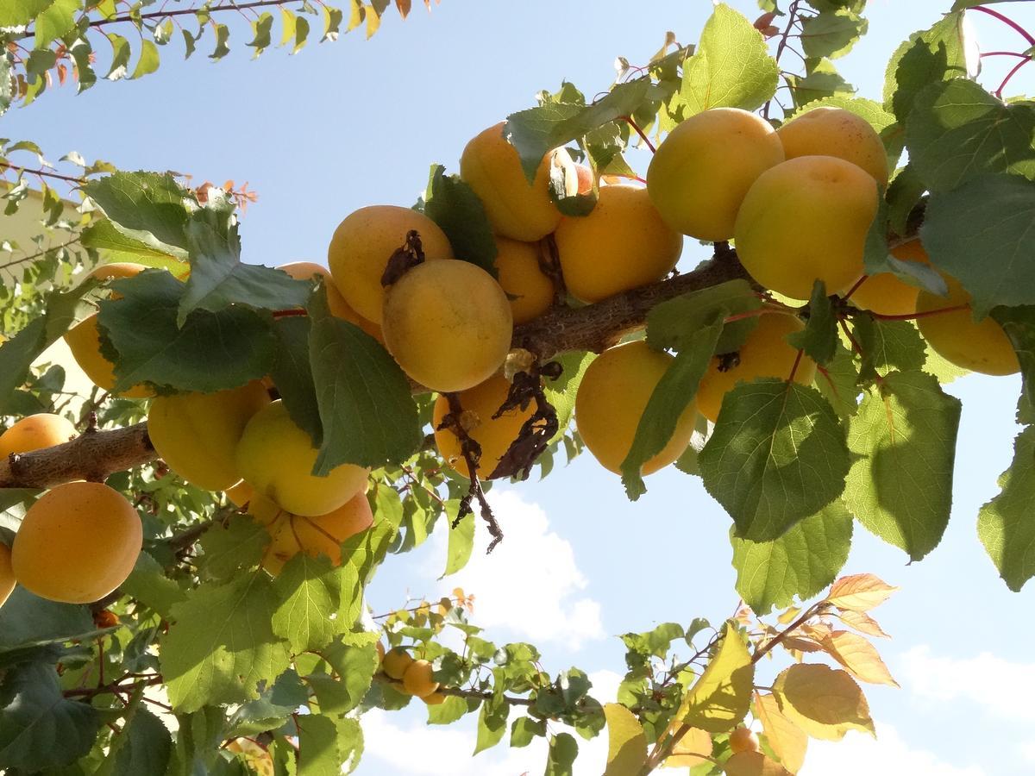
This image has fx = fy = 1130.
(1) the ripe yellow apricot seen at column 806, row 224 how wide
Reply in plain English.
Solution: For the ripe yellow apricot seen at column 806, row 224, the width is 4.3 centimeters.
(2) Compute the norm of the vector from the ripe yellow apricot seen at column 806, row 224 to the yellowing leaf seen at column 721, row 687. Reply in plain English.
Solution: Going straight from the ripe yellow apricot seen at column 806, row 224 to the yellowing leaf seen at column 721, row 687 covers 23.7 centimeters.
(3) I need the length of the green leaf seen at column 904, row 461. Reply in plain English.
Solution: The overall length of the green leaf seen at column 904, row 461 works out to 6.1 centimeters.
